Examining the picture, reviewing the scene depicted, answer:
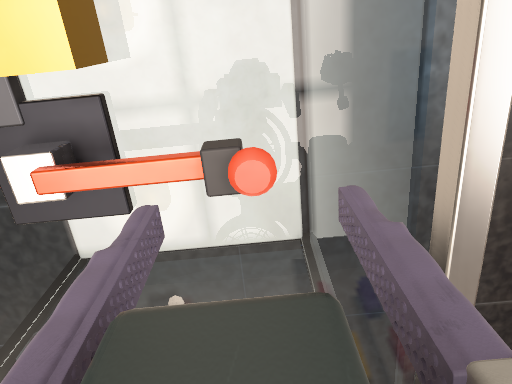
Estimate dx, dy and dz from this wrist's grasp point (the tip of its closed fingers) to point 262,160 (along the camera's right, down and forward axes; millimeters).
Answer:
(6, -26, 32)

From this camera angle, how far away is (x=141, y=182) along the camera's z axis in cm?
22.8

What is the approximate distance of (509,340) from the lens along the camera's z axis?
4.952 feet

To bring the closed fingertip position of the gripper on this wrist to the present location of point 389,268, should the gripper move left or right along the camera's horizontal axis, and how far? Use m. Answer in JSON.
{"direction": "right", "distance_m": 0.041}

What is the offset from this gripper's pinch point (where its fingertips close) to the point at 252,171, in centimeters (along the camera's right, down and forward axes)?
(0.1, -2.0, 3.3)

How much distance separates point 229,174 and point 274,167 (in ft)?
0.084

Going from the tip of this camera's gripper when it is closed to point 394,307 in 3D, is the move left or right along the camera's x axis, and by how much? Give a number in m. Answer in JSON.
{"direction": "right", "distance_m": 0.042}

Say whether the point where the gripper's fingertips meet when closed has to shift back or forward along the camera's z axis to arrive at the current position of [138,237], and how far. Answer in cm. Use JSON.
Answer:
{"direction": "back", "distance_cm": 3.1}

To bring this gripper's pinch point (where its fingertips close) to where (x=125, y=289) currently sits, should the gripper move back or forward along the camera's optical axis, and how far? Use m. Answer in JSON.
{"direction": "back", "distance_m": 0.049}

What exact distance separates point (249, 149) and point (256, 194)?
2.6 cm

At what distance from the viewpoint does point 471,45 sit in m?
0.212

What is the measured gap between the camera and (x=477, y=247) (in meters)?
0.261

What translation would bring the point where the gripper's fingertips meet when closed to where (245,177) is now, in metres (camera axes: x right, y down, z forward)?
(-0.003, -0.017, 0.034)

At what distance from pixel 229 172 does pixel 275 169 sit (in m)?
0.026

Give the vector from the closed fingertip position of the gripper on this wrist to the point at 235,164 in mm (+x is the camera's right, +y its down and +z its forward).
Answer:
(-8, -24, 33)

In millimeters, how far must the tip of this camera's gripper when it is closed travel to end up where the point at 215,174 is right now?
53

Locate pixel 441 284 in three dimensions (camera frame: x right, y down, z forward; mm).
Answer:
(49, 24, 96)

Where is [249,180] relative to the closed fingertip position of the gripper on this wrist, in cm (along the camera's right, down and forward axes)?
(-0.1, -1.6, 3.5)

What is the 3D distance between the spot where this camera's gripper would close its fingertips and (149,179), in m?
0.088

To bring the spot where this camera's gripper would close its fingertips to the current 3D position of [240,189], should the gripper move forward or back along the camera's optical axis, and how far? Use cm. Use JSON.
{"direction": "forward", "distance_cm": 3.7}
